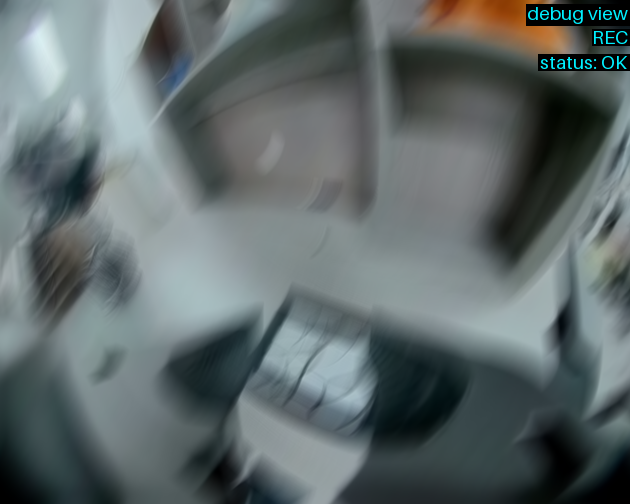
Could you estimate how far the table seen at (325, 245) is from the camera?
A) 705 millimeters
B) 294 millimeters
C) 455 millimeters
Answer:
B
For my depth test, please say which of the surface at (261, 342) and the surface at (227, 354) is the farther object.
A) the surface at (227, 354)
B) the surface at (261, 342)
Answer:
B
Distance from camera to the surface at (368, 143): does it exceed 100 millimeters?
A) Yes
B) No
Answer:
A
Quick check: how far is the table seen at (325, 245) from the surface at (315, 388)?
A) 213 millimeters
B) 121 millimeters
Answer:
A
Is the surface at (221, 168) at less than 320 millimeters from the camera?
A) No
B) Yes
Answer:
A
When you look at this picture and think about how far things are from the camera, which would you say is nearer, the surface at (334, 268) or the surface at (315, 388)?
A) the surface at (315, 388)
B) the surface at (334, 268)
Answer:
A
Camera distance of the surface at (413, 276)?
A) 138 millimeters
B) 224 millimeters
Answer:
B
